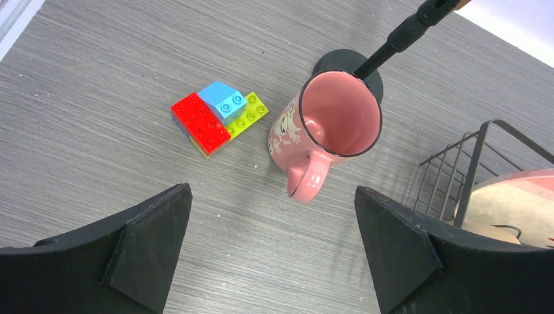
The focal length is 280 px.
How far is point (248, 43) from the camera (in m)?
0.38
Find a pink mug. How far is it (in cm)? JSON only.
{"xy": [326, 129], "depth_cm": 36.3}
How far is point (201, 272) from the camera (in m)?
0.30
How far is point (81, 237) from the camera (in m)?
0.08
